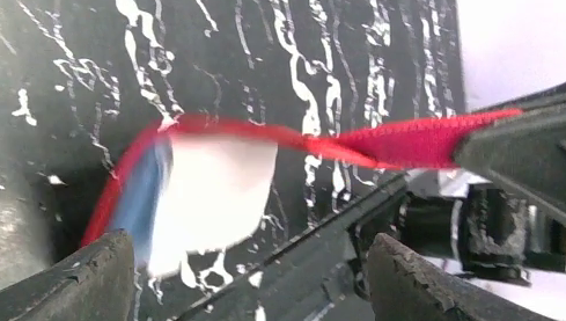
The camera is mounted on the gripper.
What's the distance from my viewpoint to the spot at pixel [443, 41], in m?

0.633 m or so.

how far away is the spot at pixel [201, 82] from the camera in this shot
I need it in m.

Approximately 0.303 m.

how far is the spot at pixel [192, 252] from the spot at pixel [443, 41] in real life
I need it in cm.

The distance is about 46.8 cm.

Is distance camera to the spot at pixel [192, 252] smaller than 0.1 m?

No

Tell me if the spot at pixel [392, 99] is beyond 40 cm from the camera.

Yes

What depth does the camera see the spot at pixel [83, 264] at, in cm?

11.0 cm or so.

